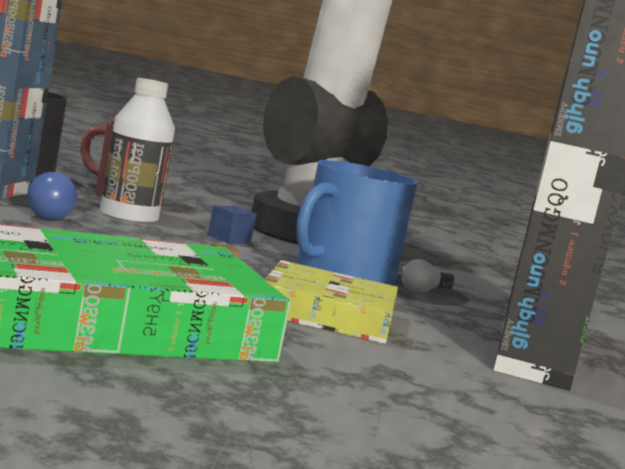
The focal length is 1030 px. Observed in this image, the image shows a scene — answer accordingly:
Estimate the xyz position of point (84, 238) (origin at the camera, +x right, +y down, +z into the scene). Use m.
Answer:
(-0.152, 0.003, 0.688)

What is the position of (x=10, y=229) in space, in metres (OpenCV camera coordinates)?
(-0.197, -0.003, 0.672)

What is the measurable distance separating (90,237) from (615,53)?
0.371m

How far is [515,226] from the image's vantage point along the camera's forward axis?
1474 mm

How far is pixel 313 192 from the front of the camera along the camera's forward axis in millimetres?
872

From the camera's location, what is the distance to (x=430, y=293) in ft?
3.063

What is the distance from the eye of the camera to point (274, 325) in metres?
0.641

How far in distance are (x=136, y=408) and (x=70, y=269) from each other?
0.380 feet

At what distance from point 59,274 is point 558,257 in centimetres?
33.6

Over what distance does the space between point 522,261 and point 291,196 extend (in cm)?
37.5

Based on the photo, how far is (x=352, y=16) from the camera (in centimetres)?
100.1

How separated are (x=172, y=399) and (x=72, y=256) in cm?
13.5

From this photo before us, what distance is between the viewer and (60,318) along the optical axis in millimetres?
584

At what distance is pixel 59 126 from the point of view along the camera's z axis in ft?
3.475

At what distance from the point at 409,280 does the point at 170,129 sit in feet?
0.888

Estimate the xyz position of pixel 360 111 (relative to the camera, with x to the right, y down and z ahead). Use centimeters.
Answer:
(4.8, -12.4, 103.5)

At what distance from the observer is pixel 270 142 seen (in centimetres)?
105.2

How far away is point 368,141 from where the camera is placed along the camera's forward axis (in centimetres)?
104.6
